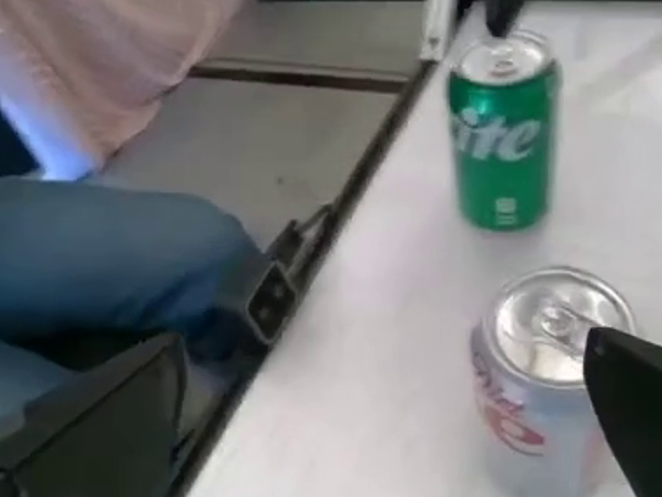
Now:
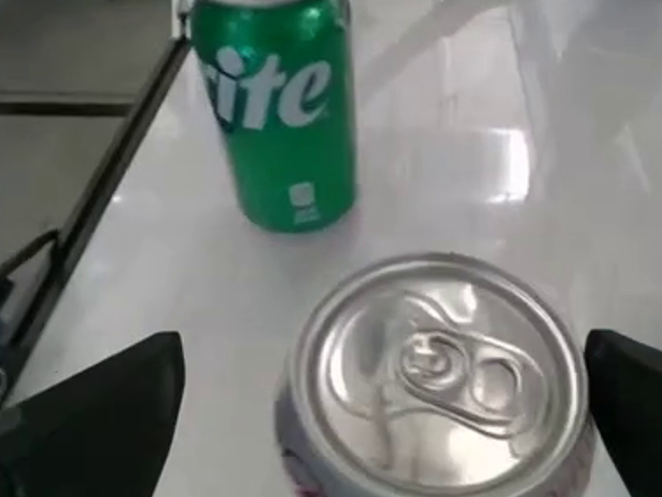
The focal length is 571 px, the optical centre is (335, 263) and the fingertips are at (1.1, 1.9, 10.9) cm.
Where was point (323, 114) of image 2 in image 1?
[529, 154]
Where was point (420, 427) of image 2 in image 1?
[542, 350]
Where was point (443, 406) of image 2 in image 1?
[557, 343]
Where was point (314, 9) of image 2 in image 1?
[533, 87]
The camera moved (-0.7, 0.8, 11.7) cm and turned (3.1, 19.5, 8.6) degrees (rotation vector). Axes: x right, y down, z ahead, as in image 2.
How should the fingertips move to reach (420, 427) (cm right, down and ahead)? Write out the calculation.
Same point in image 1: (542, 350)
Lens distortion: too large to triangulate
Estimated depth: about 10.0 cm
Right of the camera = (x - centre x) * depth / focal length = (420 - 335) * 10.0 / 571 = 1.5 cm
Down from the camera = (y - centre y) * depth / focal length = (427 - 263) * 10.0 / 571 = 2.9 cm
From the fingertips = (right, down, depth) - fingertips = (1.5, 2.9, 10.0) - (1.1, 1.9, 10.9) = (0.4, 1.0, -0.9) cm
Is that point where the fingertips would close? yes
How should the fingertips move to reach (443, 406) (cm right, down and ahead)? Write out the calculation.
Same point in image 1: (557, 343)
Lens distortion: small
With the camera's turn undone = (557, 343) rotated by (-3.1, -19.5, -8.6) degrees = (365, 350)
Shift in x = 365 - 443 = -78 px
Pixels from centre = 365 - 335 = 30 px
Depth = (focal length * move right - pixels from centre * move ahead) / shift = (571 * (-0.7) - 30 * 11.7) / (-78) = (-399.7 - 351) / (-78) = -750.7 / (-78) = 9.6 cm
Right of the camera = (x - centre x) * depth / focal length = (443 - 335) * 9.6 / 571 = 1.8 cm
Down from the camera = (y - centre y) * depth / focal length = (406 - 263) * 9.6 / 571 = 2.4 cm
From the fingertips = (right, down, depth) - fingertips = (1.8, 2.4, 9.6) - (1.1, 1.9, 10.9) = (0.7, 0.5, -1.3) cm
Is that point where the fingertips would close? yes
